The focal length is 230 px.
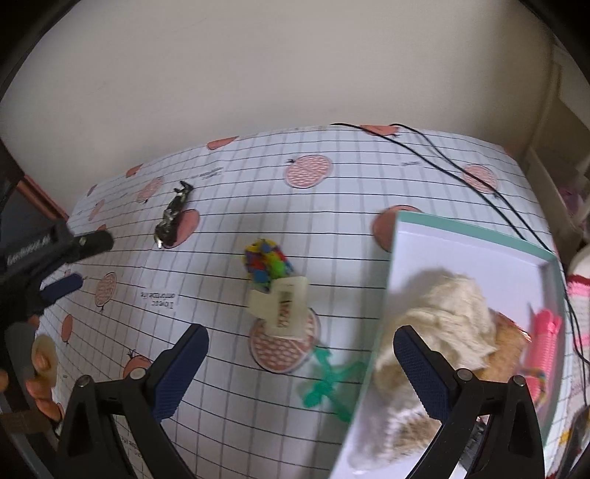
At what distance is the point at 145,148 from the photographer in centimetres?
44.5

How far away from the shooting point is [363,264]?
0.218 m

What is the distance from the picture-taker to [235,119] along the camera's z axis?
0.382 metres

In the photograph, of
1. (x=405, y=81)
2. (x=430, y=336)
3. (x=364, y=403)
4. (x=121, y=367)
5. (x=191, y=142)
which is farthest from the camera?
(x=191, y=142)

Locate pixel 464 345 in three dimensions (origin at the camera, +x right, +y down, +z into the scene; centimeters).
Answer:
(11.5, 6.0, 11.9)

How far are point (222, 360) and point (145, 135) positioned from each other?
22.11 inches

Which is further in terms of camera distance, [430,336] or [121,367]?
[121,367]

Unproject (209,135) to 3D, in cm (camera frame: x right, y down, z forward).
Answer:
(-19.6, -27.2, 41.6)

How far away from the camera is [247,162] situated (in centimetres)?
33.3

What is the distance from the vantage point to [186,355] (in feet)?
0.264

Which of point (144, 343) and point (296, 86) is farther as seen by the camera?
point (296, 86)

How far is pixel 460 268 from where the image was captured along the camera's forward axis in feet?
0.622

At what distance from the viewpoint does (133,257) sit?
295mm

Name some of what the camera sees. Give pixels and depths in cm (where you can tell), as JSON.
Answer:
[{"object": "fruit-print grid tablecloth", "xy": [332, 228], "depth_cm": 24.4}, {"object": "plain wall", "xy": [258, 74], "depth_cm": 29.5}, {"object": "black cable", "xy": [457, 166]}]

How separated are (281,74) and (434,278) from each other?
1.269 ft

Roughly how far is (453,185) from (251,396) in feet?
1.121

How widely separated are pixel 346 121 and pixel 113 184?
2.035ft

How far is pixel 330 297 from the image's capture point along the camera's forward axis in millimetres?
210
